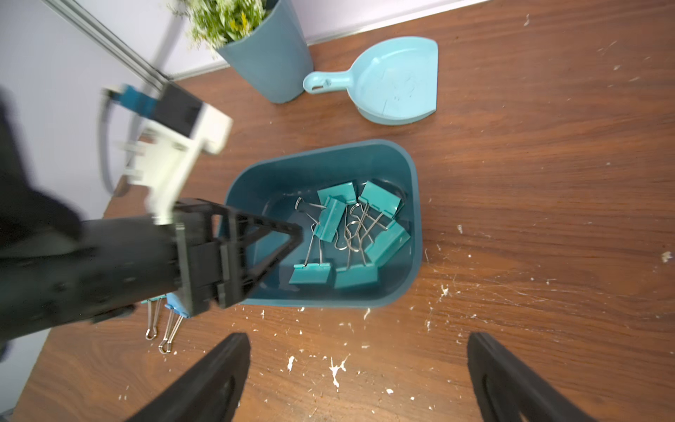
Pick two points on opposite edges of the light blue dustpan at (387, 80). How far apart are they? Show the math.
Physical size ≈ 20.7 cm
Opposite edges: (303, 80), (437, 80)
Size in pixels = 437 − 303 = 134 px
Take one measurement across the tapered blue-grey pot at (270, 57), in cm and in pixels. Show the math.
Physical size ≈ 11.4 cm
Opposite edges: (248, 82), (301, 30)
Size in pixels = √((301 − 248)² + (82 − 30)²) = 74 px
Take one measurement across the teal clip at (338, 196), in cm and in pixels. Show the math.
Physical size ≈ 5.1 cm
Opposite edges: (320, 201), (355, 192)
Size in pixels = √((355 − 320)² + (201 − 192)²) = 36 px
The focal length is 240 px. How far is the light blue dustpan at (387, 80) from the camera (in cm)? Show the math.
Distance from the camera = focal length × physical size ÷ size in pixels = 240 × 20.7 ÷ 134 = 37.1 cm
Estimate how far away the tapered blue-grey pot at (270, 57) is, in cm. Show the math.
Distance from the camera = focal length × physical size ÷ size in pixels = 240 × 11.4 ÷ 74 = 37.0 cm
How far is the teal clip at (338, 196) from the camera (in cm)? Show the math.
Distance from the camera = focal length × physical size ÷ size in pixels = 240 × 5.1 ÷ 36 = 34.0 cm
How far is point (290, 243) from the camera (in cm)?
23.5
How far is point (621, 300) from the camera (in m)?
0.207
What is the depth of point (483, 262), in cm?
25.3
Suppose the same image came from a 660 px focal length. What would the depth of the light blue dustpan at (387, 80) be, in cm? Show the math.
Distance from the camera = focal length × physical size ÷ size in pixels = 660 × 20.7 ÷ 134 = 102.0 cm
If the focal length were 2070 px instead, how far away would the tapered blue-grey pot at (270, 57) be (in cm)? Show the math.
Distance from the camera = focal length × physical size ÷ size in pixels = 2070 × 11.4 ÷ 74 = 318.9 cm
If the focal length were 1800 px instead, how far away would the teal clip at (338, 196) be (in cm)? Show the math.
Distance from the camera = focal length × physical size ÷ size in pixels = 1800 × 5.1 ÷ 36 = 255.0 cm
